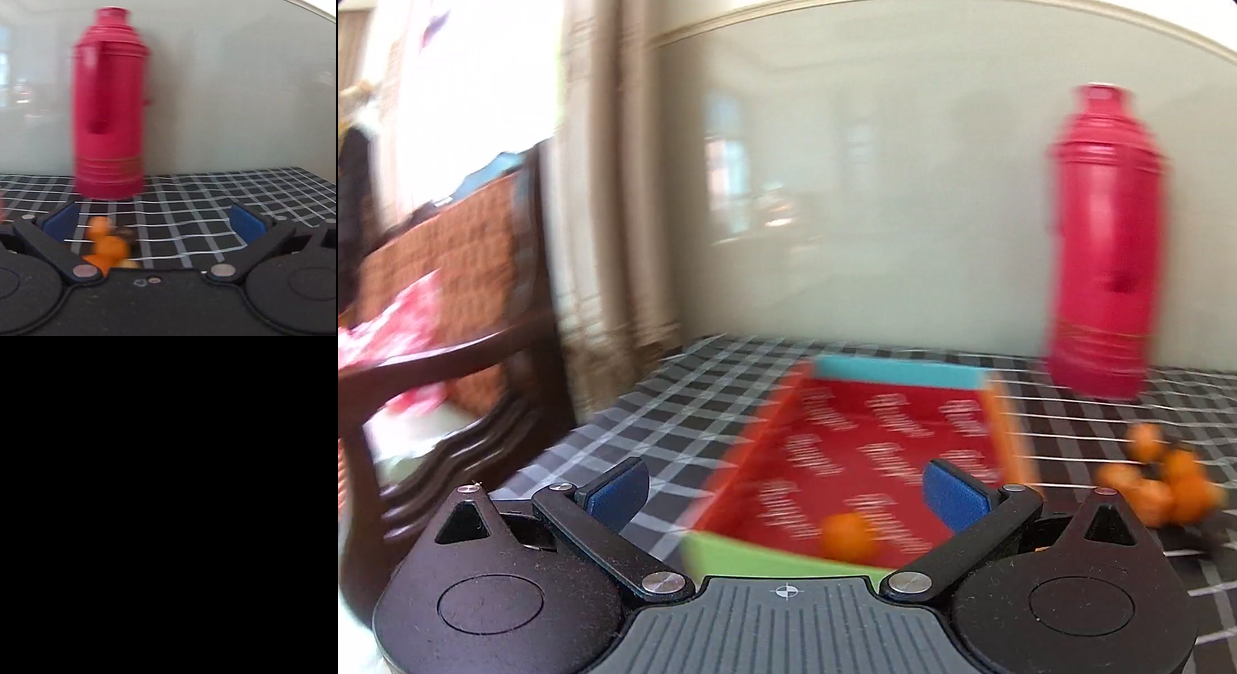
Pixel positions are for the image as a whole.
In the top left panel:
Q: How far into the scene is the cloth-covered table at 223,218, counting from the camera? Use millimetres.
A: about 360 mm
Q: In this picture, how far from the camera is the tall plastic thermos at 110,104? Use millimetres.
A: about 376 mm
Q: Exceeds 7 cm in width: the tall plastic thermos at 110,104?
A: yes
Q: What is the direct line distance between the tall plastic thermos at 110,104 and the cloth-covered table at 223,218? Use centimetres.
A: about 26.3 cm
